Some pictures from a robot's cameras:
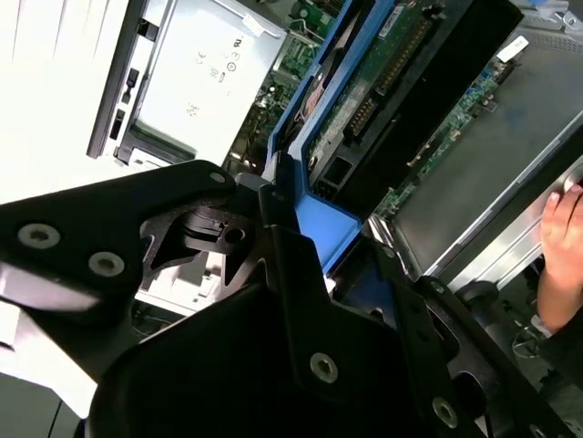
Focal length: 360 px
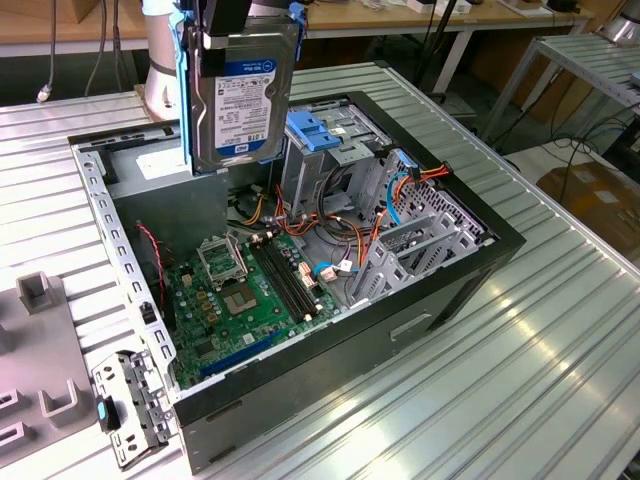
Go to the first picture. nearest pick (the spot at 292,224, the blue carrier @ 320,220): The spot at 292,224
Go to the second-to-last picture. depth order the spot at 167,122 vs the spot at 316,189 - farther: The spot at 167,122
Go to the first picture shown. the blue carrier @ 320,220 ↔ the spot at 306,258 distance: 4.0 cm
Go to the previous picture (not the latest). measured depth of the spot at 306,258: 9.1 cm
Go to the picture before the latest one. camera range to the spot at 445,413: 7.1 cm
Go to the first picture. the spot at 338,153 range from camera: 12.9 cm
